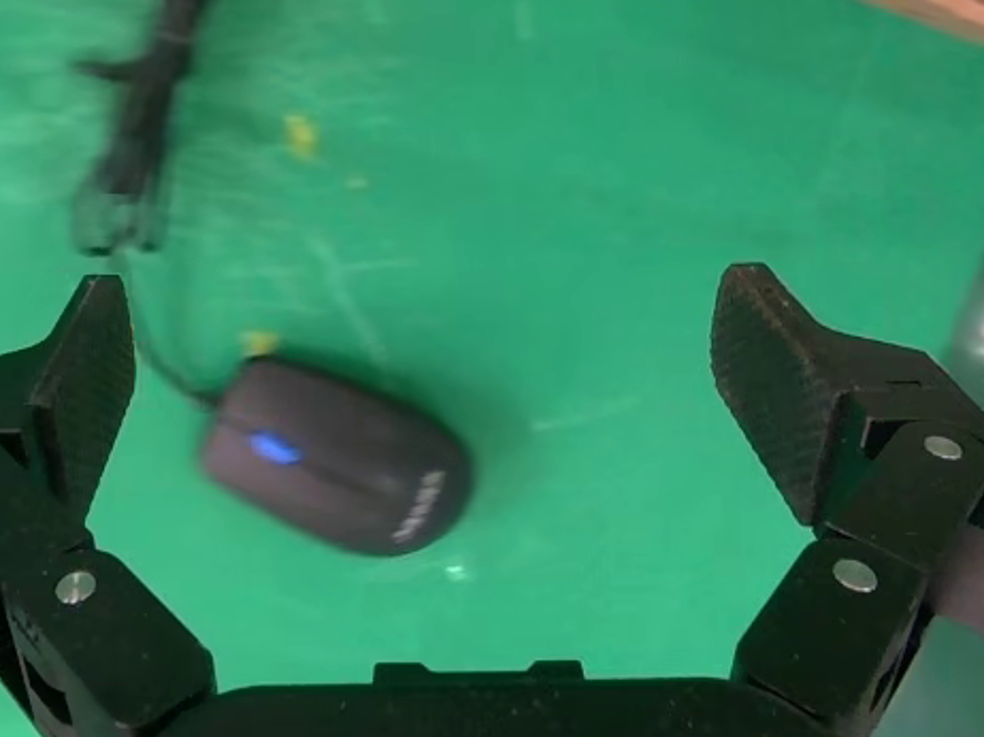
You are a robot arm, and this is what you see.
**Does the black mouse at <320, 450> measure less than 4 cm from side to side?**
no

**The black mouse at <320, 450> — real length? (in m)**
Looks like 0.100 m.

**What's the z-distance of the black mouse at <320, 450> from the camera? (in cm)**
Roughly 33.5 cm.

